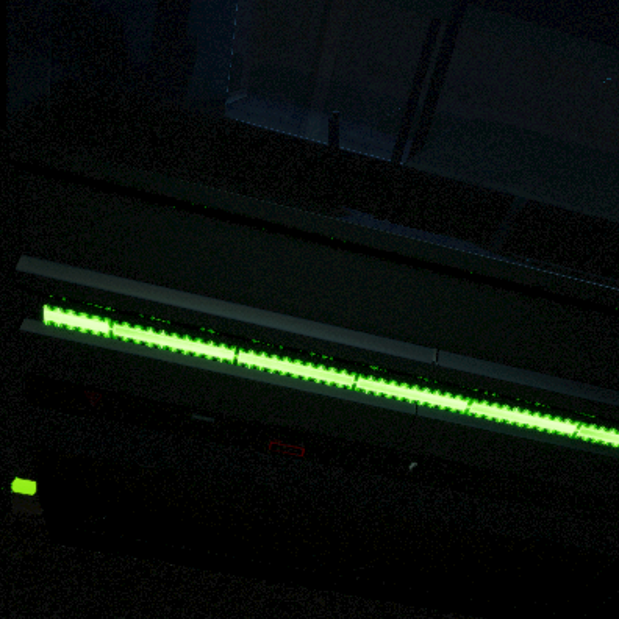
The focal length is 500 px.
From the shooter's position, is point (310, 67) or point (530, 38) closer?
point (530, 38)

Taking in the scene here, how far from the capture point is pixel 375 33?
23.1m

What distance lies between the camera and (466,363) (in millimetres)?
1999

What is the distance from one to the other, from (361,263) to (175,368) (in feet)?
2.86

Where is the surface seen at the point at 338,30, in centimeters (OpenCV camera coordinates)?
(135, -1252, 2314)

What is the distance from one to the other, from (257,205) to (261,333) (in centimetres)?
50

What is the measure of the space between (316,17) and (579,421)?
7391 millimetres

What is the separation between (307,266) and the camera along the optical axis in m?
1.90

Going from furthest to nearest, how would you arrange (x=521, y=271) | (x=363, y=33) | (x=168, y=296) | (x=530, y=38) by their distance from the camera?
(x=363, y=33)
(x=530, y=38)
(x=168, y=296)
(x=521, y=271)

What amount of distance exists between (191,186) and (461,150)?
1004mm

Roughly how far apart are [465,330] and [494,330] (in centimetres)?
12

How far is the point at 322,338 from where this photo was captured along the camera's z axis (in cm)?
197

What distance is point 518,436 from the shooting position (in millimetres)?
2112

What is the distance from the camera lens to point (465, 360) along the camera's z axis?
2.00 m

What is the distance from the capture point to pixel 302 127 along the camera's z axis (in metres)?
9.04

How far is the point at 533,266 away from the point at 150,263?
1.43 meters

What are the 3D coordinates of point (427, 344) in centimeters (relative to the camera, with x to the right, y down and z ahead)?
(48, 15, 200)

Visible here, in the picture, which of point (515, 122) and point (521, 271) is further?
point (515, 122)

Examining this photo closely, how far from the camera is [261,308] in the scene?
1.98 metres

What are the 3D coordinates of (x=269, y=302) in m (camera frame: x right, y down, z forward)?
(-0.15, -0.02, 1.97)

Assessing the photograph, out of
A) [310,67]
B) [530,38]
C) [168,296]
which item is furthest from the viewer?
[310,67]

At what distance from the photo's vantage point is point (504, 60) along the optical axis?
23133 millimetres

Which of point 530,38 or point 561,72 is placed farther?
point 561,72
